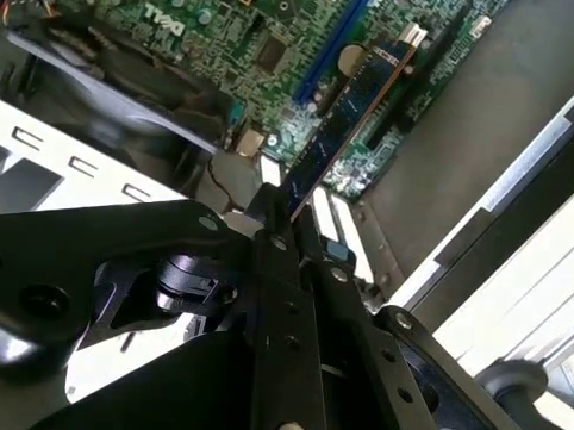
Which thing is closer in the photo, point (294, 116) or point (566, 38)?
point (566, 38)

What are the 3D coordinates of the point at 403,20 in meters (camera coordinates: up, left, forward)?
(0.124, -0.074, 0.308)

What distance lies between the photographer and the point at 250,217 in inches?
5.62

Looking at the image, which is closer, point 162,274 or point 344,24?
point 162,274

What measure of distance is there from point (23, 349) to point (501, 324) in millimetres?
464

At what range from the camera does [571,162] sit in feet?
0.62

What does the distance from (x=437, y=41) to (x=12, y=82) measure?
0.25 meters

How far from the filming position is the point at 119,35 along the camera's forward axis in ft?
0.83

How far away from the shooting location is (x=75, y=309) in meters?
0.07

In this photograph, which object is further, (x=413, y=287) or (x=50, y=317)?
(x=413, y=287)

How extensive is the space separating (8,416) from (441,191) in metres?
0.26

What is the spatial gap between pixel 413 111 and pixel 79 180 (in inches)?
9.40

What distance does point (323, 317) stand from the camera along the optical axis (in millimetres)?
108

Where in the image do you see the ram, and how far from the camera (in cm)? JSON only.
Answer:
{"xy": [351, 106], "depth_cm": 14.8}

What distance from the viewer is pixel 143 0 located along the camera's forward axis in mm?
294

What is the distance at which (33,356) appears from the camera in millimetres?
63

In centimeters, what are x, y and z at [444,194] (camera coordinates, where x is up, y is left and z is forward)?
(1.1, -9.0, 27.4)

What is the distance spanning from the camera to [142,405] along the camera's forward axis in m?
0.07
